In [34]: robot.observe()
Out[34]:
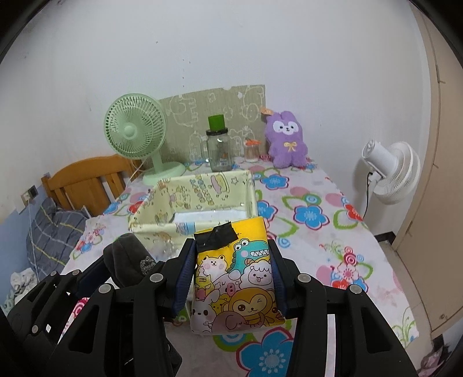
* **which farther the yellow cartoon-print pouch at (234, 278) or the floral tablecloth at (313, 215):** The floral tablecloth
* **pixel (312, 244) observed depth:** 28.9 cm
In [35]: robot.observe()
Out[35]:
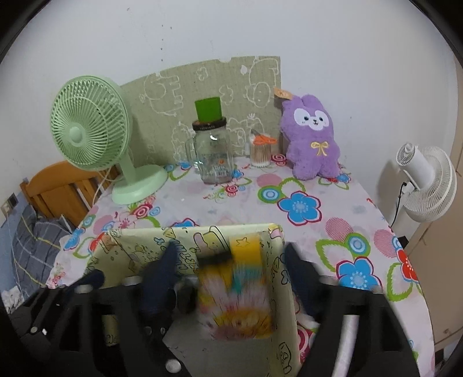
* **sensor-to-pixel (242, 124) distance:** 45.4 cm
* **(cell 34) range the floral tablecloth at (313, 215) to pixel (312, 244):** 8.8 cm
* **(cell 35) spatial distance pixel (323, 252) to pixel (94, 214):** 51.5 cm
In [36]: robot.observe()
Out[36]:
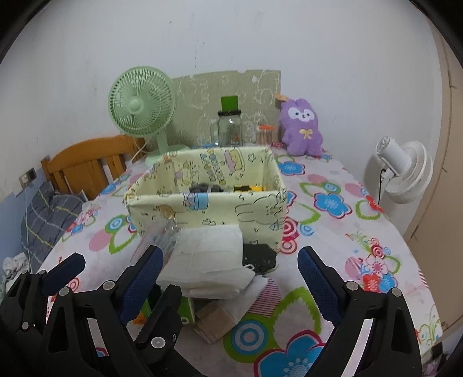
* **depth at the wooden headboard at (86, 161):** 69.6 cm
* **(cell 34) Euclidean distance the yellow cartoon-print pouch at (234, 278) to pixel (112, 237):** 40.7 cm
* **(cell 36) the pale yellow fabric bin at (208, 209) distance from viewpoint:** 18.9 cm
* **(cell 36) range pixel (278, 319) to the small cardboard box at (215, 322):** 6.7 cm
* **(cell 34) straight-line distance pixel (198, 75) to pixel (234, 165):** 37.1 cm
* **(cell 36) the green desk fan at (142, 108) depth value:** 38.8 cm
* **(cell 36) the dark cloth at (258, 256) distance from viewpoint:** 19.1 cm
